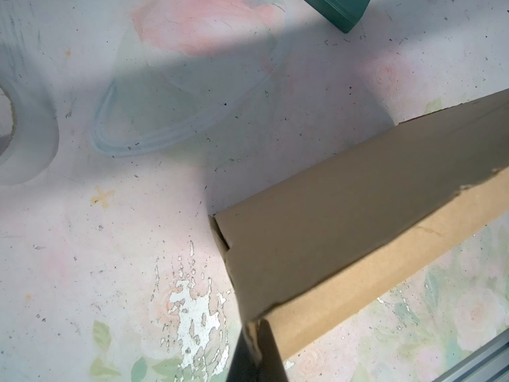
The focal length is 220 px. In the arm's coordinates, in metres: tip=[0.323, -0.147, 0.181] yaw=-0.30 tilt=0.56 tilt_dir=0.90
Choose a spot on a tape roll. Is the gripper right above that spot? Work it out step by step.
Tape roll: at (0, 133)
Going straight down, the gripper lands at: (219, 254)
Error right in the picture ≈ -0.216 m
Error up in the picture ≈ 0.122 m
Picture right, in the arm's axes = (cos(yaw), sin(yaw)) = (cos(-0.30), sin(-0.30)) = (0.955, -0.296)
Picture up, in the arm's axes = (-sin(yaw), cos(yaw)) = (0.296, 0.955)
Move = error right × picture right + error up × picture up = -0.216 × (0.955, -0.296) + 0.122 × (0.296, 0.955) = (-0.170, 0.180) m
New position = tip + move = (0.323, -0.147) + (-0.170, 0.180) = (0.153, 0.033) m
Length of the move = √((-0.170)² + 0.180²) = 0.248 m
Lined up (within 0.02 m)? 0.248 ≥ 0.02, so no
